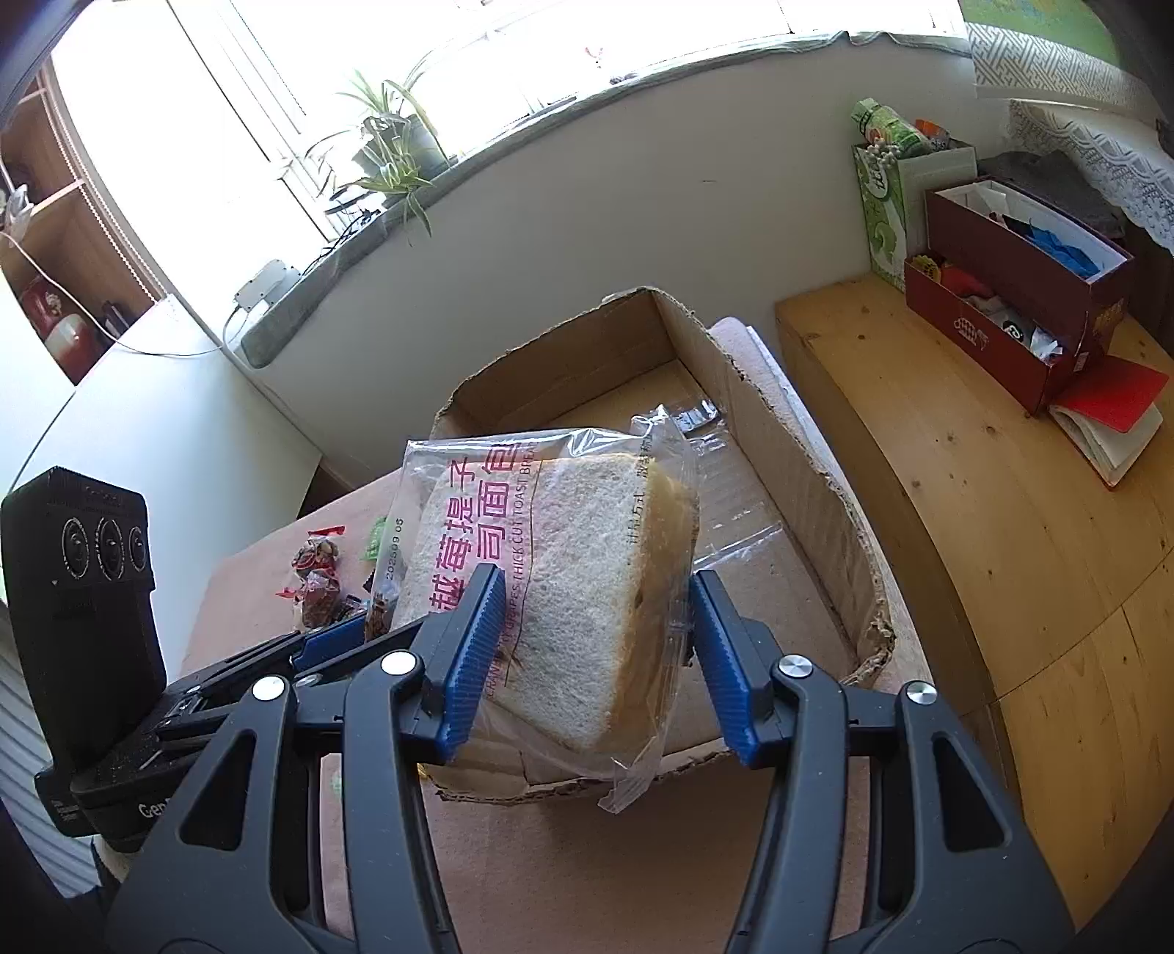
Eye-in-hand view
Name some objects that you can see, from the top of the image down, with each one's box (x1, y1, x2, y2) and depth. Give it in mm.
potted spider plant: [305, 70, 450, 235], 417 mm
cardboard box: [853, 141, 977, 291], 473 mm
cardboard box: [429, 288, 894, 803], 187 mm

